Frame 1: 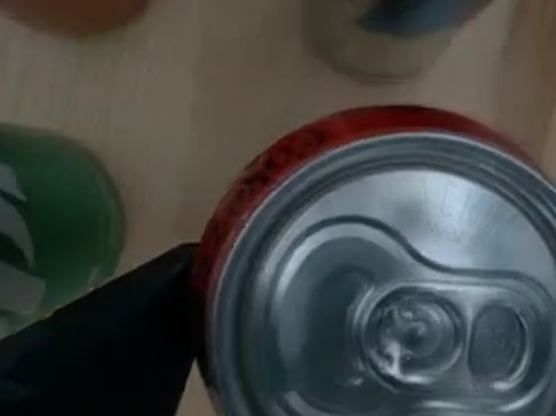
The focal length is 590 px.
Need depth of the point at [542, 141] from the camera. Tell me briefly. It's about 23.1 centimetres away.
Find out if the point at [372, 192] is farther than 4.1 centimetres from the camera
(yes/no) yes
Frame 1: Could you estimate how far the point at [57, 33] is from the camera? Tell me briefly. Estimated at 18.4 centimetres.
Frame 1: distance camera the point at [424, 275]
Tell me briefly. It's about 7.9 centimetres away.
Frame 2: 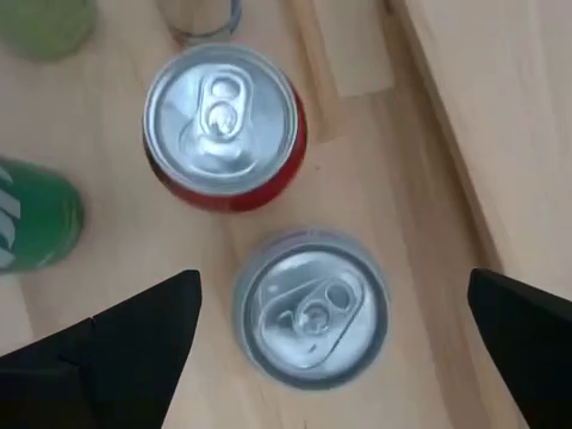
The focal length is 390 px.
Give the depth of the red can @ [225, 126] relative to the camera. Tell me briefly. Maybe 13.2 centimetres.
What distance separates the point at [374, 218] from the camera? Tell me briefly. I'd say 25.6 centimetres.
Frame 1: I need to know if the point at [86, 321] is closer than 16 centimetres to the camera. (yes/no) yes
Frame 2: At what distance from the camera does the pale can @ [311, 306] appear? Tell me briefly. I'd say 14.5 centimetres.
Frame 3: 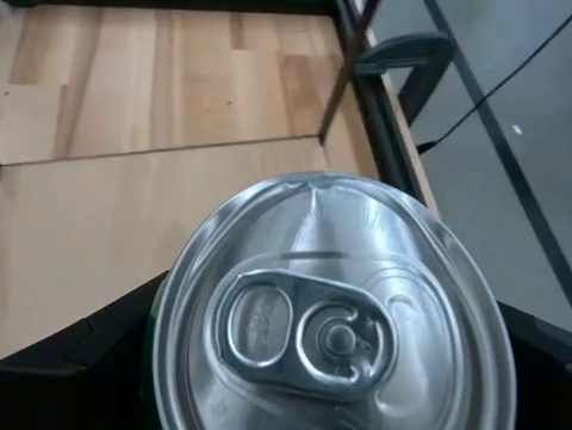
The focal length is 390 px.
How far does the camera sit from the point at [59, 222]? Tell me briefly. 20.4 centimetres, roughly.
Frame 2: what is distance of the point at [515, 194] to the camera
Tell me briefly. I'd say 21.4 centimetres.
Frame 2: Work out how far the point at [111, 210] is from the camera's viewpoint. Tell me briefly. About 25.0 centimetres from the camera.
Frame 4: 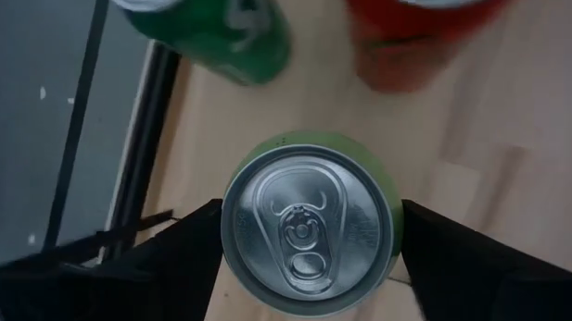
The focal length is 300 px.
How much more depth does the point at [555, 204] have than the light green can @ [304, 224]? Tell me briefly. Around 13.3 centimetres deeper.
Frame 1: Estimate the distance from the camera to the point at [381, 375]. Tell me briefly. It's about 8.0 centimetres away.
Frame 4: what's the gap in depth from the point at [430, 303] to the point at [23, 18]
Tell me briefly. 130.2 centimetres more distance.
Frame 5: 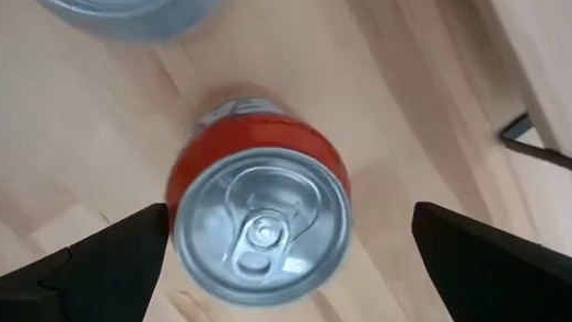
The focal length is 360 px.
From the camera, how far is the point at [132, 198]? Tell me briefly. Depth: 21.8 centimetres.
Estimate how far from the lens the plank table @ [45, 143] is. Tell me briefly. It's roughly 19.9 centimetres from the lens.
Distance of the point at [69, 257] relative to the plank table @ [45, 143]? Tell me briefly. Straight line: 16.7 centimetres.
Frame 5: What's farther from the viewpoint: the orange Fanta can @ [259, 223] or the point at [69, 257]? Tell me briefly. the orange Fanta can @ [259, 223]
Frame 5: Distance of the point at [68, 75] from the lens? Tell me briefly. 19.0 centimetres.
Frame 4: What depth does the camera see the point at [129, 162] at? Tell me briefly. Approximately 29.4 centimetres.
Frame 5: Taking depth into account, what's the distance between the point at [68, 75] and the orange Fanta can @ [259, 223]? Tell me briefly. Best guess: 15.6 centimetres.
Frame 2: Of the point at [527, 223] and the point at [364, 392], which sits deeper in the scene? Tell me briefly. The point at [364, 392] is the more distant one.
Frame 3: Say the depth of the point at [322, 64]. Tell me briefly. Roughly 36.5 centimetres from the viewpoint.
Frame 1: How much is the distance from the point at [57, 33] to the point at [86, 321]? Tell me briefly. roughly 13.4 centimetres
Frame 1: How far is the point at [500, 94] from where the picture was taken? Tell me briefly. About 23.1 centimetres.
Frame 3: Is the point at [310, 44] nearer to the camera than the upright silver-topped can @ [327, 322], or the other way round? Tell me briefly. Should be the upright silver-topped can @ [327, 322].
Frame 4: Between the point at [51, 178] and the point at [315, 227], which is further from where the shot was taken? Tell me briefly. The point at [51, 178], it's more distant.
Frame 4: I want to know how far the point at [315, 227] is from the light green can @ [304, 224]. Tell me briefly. I get 0.3 centimetres.
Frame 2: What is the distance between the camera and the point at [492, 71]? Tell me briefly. The point at [492, 71] sits about 21.5 centimetres away.
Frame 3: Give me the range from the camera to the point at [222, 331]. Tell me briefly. Maybe 6.8 centimetres.
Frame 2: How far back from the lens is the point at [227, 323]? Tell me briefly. About 25.1 centimetres from the camera.
